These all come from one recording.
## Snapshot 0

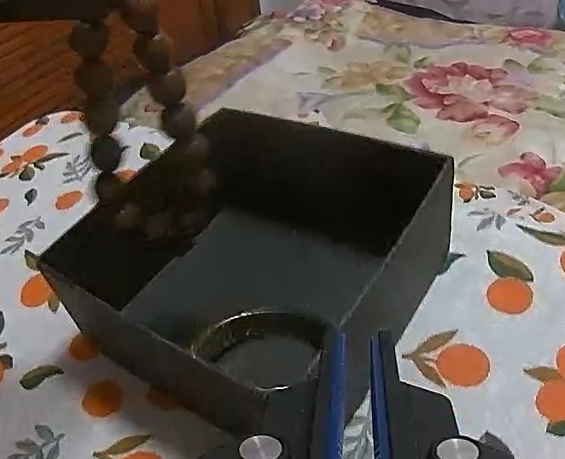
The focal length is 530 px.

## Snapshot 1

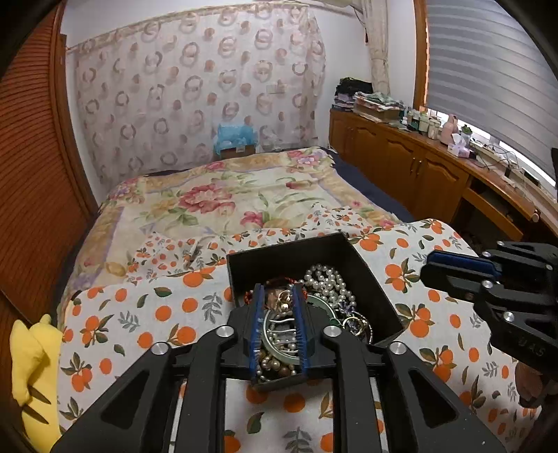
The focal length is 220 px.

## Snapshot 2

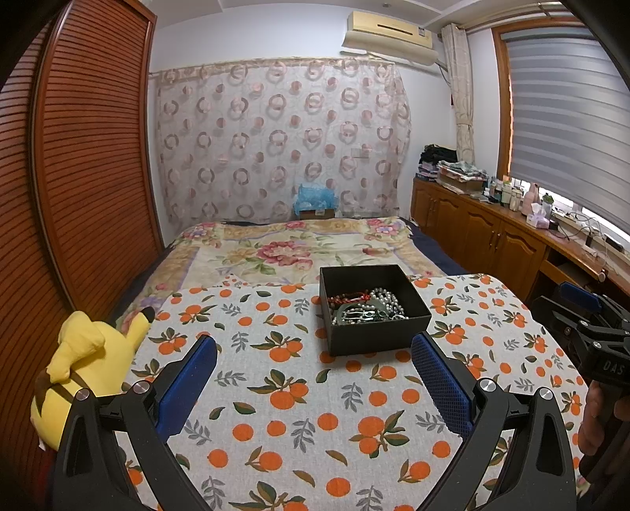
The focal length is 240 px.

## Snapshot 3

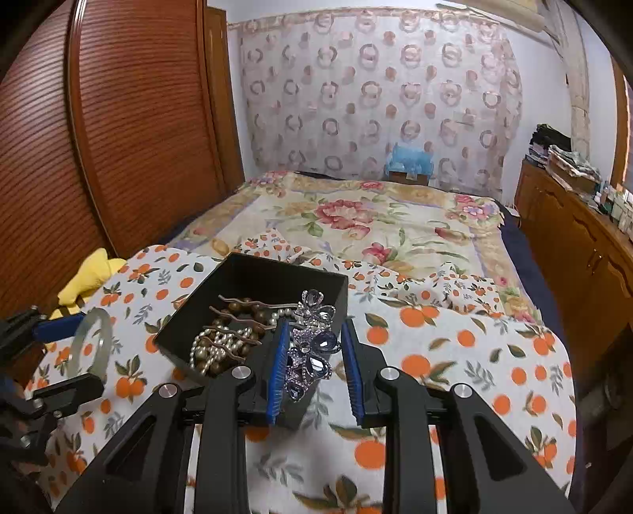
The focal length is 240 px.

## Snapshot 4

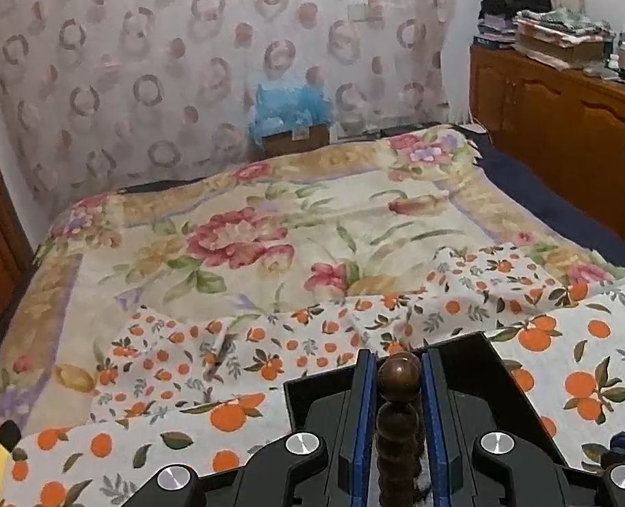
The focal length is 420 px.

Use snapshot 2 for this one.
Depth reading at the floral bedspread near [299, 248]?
Roughly 1226 mm from the viewpoint.
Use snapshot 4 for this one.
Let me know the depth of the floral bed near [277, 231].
Close to 1038 mm.
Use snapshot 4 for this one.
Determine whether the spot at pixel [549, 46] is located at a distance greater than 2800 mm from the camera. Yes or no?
No
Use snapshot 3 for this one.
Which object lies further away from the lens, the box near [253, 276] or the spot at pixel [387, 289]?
That's the spot at pixel [387, 289].
